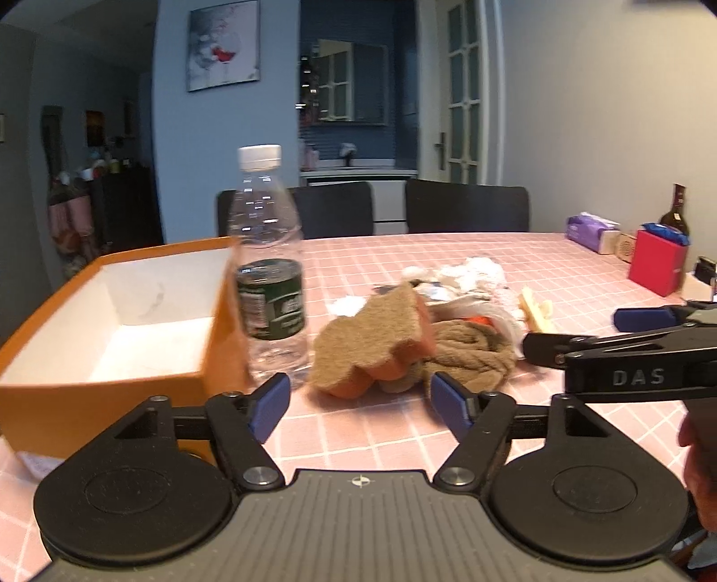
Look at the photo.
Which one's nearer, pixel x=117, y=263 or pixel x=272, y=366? pixel x=272, y=366
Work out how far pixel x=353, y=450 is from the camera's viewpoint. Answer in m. 0.26
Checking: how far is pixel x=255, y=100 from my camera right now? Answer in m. 1.59
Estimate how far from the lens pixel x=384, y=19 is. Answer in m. 1.95
